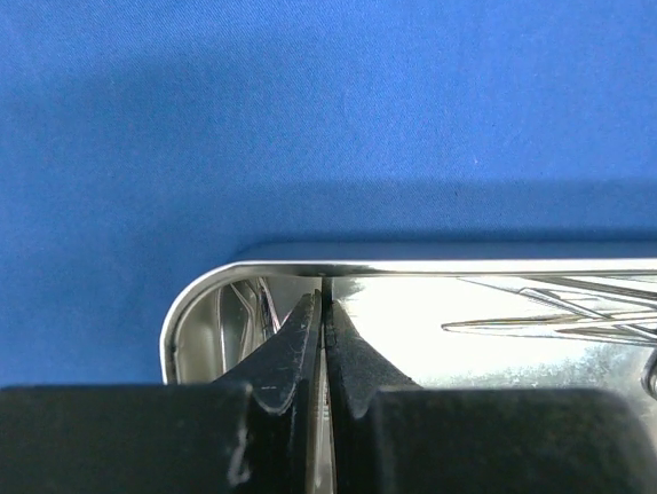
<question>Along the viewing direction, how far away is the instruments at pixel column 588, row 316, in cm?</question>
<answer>17.9 cm from the camera.</answer>
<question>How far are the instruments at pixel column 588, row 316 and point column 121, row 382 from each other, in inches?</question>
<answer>Somewhere around 7.6 in.</answer>
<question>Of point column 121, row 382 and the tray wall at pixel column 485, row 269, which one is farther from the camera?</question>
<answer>Probably point column 121, row 382.</answer>
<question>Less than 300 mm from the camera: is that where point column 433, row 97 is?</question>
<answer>yep</answer>
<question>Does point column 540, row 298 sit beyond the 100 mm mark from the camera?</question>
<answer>yep</answer>
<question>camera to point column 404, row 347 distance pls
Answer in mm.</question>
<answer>It's roughly 181 mm from the lens.</answer>
